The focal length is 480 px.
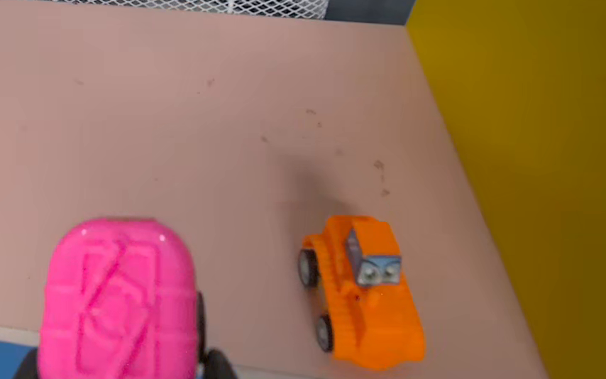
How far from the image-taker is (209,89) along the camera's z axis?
0.826ft

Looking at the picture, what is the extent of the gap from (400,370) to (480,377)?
0.083 ft

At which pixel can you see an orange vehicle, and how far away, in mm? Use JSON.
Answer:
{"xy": [362, 289], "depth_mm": 178}

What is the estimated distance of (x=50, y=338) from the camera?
67mm

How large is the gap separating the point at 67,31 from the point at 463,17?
210mm

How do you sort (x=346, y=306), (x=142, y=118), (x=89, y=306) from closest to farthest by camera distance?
(x=89, y=306) < (x=346, y=306) < (x=142, y=118)

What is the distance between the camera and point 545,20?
0.211m

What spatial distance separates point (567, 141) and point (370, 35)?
0.447ft

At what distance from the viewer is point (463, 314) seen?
0.213m

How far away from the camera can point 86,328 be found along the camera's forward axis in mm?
68

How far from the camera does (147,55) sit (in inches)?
10.13

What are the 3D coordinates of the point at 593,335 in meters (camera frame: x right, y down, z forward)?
(0.079, 0.037, 0.190)

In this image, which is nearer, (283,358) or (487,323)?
(283,358)

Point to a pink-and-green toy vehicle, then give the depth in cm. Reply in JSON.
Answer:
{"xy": [118, 321], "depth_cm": 6.9}

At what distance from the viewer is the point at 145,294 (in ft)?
0.234

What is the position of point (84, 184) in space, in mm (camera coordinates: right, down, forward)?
(-95, 0, 198)

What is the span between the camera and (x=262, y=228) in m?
0.210

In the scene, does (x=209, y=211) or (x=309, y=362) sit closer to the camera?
(x=309, y=362)

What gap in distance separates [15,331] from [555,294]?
0.184m
